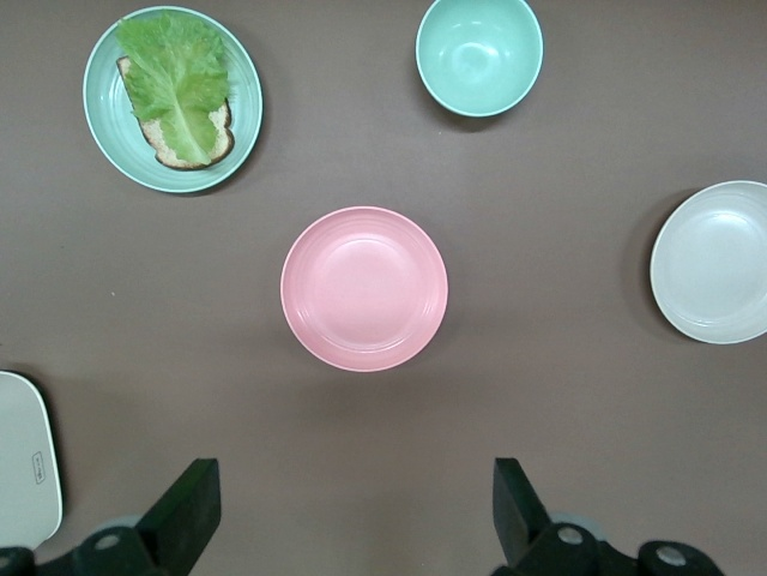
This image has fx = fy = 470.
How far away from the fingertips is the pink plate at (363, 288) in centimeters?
Approximately 41.4 cm.

